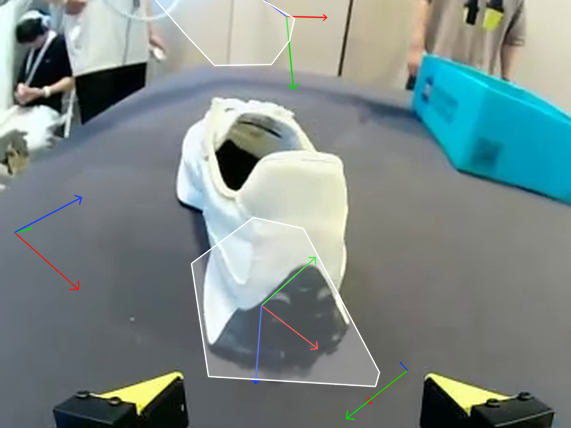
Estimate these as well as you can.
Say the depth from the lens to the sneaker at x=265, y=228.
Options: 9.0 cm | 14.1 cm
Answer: 14.1 cm
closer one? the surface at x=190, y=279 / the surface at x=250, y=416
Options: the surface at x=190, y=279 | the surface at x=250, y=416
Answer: the surface at x=250, y=416
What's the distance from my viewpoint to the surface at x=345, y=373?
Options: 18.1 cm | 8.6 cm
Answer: 18.1 cm
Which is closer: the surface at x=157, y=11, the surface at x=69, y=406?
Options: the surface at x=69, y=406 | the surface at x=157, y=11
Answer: the surface at x=69, y=406
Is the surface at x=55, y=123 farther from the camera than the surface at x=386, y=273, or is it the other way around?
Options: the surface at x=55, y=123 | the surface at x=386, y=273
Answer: the surface at x=55, y=123
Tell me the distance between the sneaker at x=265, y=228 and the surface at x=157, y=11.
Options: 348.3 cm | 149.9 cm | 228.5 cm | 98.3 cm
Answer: 228.5 cm
